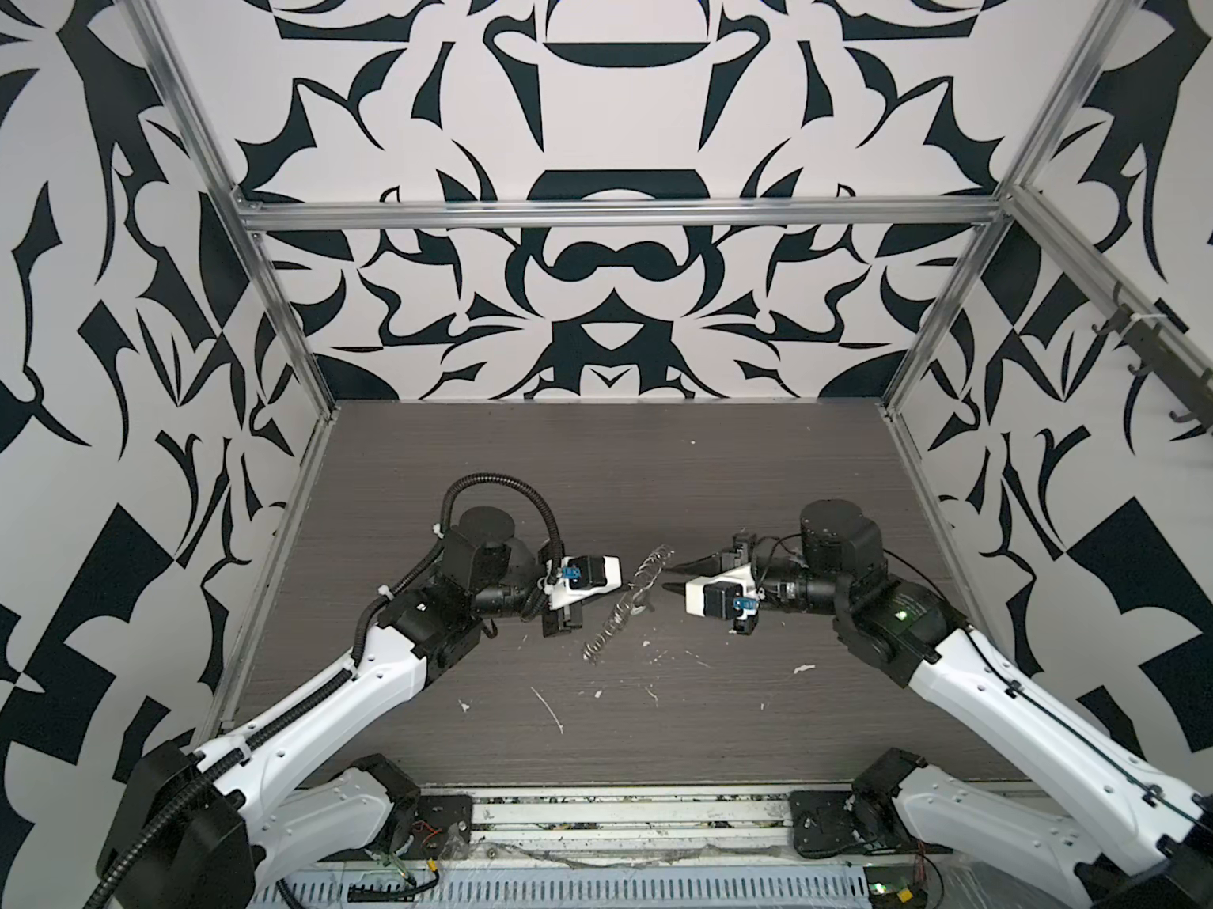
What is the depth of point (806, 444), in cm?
119.2
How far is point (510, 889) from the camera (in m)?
0.715
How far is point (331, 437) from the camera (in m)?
1.217
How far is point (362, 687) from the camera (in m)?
0.504
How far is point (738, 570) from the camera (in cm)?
60.2
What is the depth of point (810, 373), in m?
1.235
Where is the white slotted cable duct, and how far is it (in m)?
(571, 888), 0.717 m
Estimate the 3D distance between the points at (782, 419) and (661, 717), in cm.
67.4
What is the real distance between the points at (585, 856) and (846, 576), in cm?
49.0
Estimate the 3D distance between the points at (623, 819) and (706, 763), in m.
0.132
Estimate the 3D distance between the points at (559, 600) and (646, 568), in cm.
14.0
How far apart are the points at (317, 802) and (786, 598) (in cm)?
49.6
